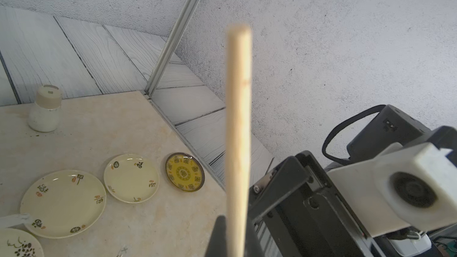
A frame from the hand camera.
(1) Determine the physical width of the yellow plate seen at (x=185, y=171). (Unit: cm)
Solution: ~14.7 cm
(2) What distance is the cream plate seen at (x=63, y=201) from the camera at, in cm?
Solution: ~45.5 cm
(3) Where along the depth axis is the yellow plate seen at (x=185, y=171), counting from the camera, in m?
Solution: ~0.713 m
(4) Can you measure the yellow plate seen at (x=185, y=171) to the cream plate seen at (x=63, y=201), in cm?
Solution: ~33.9 cm
